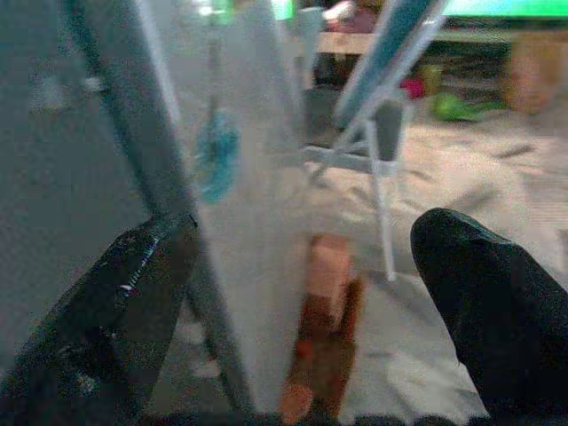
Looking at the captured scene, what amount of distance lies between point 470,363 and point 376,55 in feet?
2.76

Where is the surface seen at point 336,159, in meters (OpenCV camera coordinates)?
(0.121, -0.130, 0.885)

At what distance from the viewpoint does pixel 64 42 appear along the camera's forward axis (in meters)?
0.21

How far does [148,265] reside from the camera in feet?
0.23

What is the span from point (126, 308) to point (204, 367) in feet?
1.45

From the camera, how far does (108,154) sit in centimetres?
25.9

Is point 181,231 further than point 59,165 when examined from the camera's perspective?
No

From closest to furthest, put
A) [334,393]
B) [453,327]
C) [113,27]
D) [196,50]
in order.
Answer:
[453,327], [113,27], [196,50], [334,393]

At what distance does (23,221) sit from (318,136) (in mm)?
714

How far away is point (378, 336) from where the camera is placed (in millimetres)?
936

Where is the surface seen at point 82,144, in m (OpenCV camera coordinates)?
(-0.146, -0.049, 0.257)

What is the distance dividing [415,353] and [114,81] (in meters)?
0.91

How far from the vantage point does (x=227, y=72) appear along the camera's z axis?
310 millimetres

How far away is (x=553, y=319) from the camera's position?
5.9cm

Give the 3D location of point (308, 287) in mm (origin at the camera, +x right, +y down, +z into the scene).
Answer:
(50, 174, 841)

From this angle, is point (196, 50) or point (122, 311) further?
point (196, 50)

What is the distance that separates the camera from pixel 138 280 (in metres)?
0.07

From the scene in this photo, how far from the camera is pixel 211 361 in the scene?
1.454 ft

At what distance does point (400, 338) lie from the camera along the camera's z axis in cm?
93.0

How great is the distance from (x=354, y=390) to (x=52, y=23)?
34.56 inches

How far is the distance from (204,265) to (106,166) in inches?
4.56

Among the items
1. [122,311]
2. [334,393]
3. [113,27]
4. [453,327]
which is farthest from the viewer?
[334,393]
